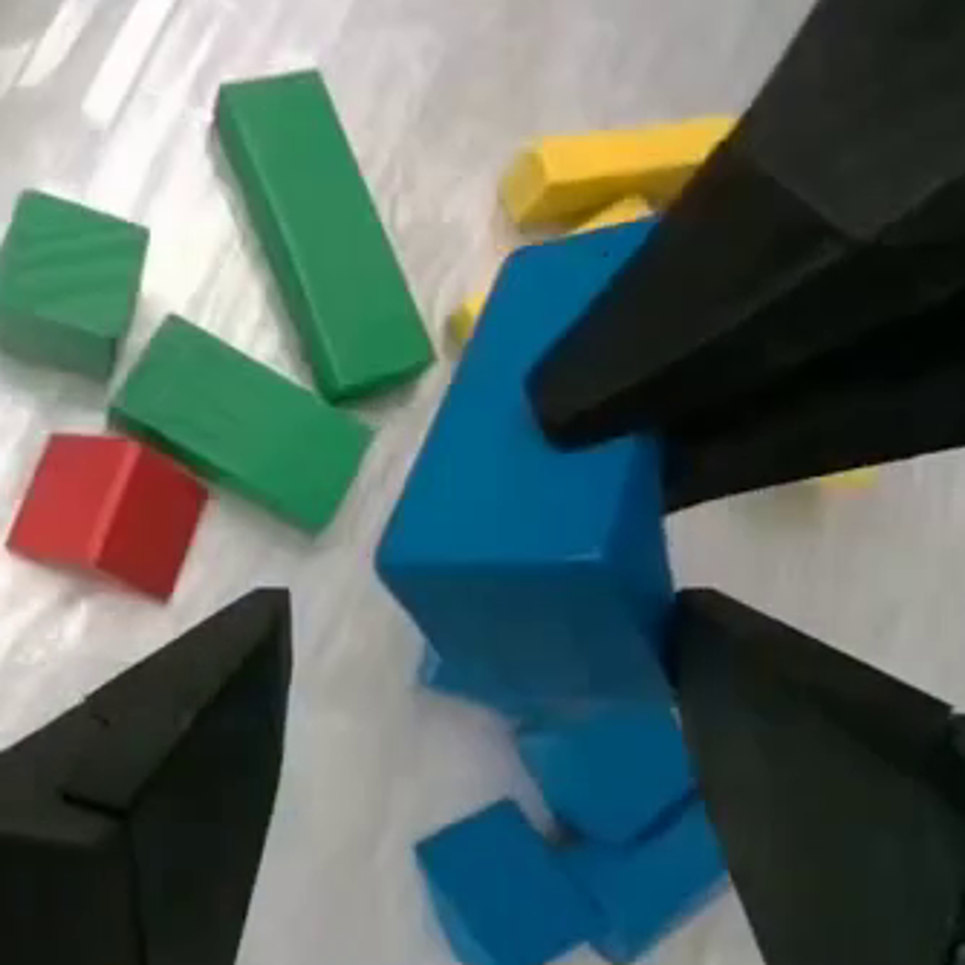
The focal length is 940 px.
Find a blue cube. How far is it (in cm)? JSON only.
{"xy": [651, 879], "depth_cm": 22.0}
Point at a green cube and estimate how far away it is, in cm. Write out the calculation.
Position in the image: (73, 252)
Edges: (40, 363), (91, 210)
Size in pixels = √((91 − 40)² + (363 − 210)²) = 161 px
True size ≈ 3.8 cm
Distance from the camera = focal length × true size / size in pixels = 940 × 3.8 / 161 = 22.2 cm
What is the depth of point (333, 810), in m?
0.229
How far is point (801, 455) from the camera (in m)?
0.104
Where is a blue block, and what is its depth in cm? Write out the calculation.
Position in the image: (515, 914)
Edges: (443, 925), (559, 860)
Size in pixels = √((559 − 443)² + (925 − 860)²) = 133 px
True size ≈ 3.2 cm
Distance from the camera = focal length × true size / size in pixels = 940 × 3.2 / 133 = 22.6 cm
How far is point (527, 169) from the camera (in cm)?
27.1
